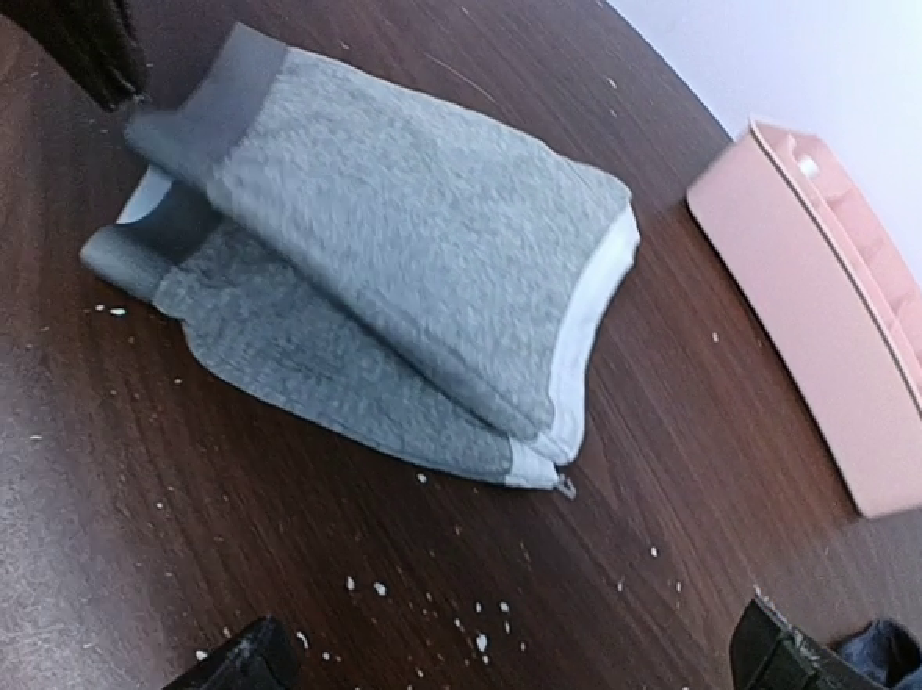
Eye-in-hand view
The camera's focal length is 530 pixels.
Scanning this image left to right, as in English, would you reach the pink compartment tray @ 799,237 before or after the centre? after
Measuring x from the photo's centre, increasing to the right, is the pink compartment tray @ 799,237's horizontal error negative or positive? positive
